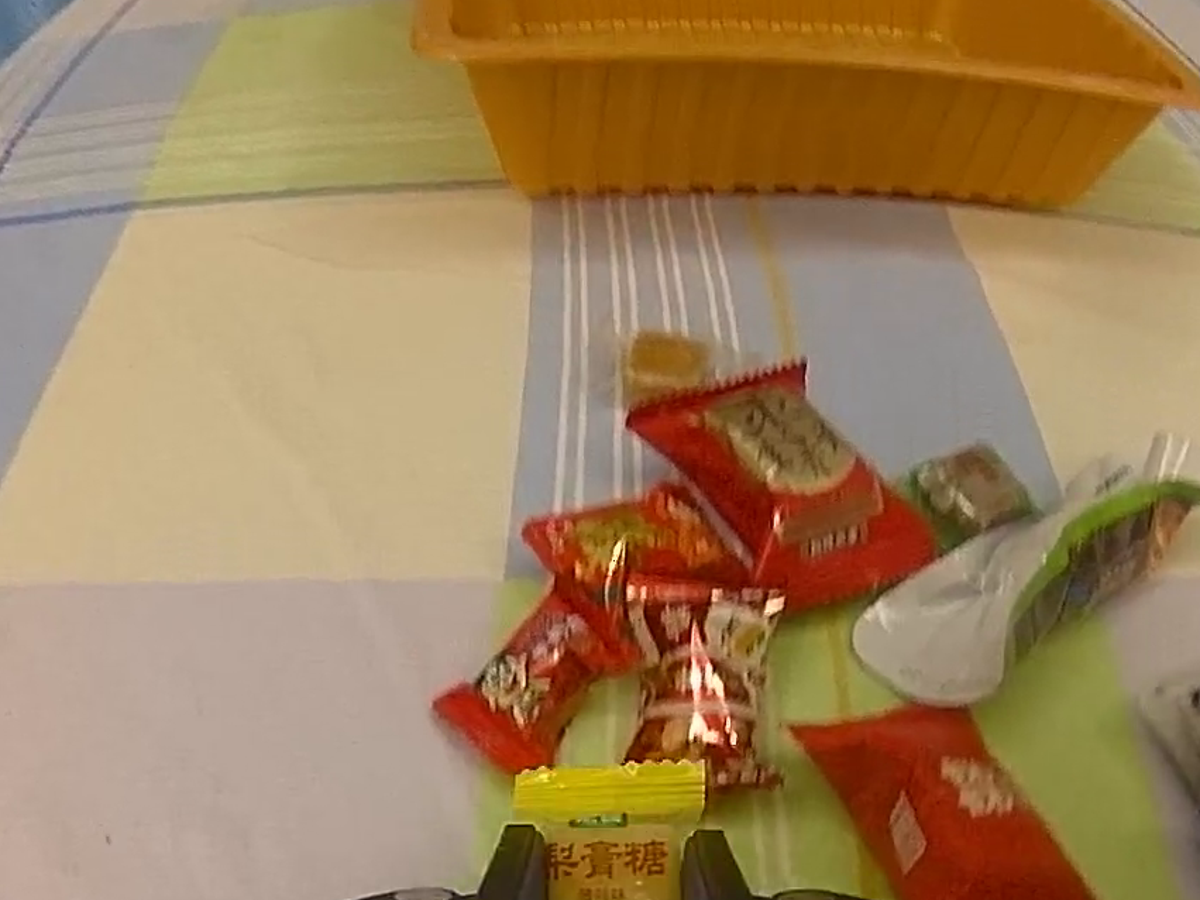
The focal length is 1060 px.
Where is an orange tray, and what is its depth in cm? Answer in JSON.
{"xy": [697, 100], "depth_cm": 30.0}
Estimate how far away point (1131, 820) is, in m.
0.21
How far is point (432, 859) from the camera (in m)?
0.20
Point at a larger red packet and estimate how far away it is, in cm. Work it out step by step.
Position in the image: (822, 526)
Edges: (708, 385), (867, 592)
Span in the image = √((867 − 708)² + (592 − 385)²) = 261 px
Actual span ≈ 6.2 cm
Distance from the camera = focal length × actual span ÷ span in the image = 1060 × 6.2 ÷ 261 = 25.2 cm
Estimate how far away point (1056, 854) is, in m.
0.18
